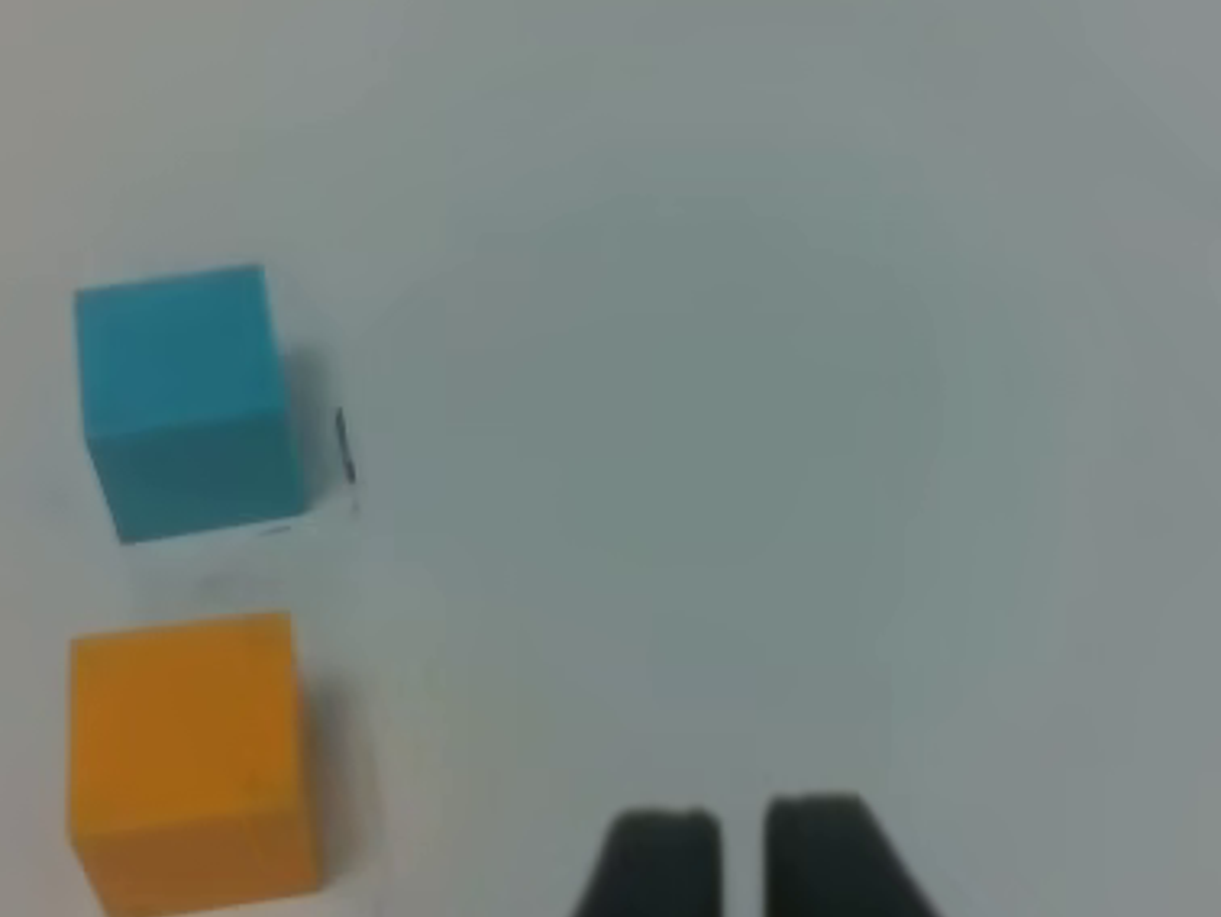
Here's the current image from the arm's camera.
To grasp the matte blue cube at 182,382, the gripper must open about 40 millimetres.
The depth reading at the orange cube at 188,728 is 359 millimetres.
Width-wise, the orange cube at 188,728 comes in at 42 millimetres.
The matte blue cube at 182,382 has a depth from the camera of 404 millimetres.
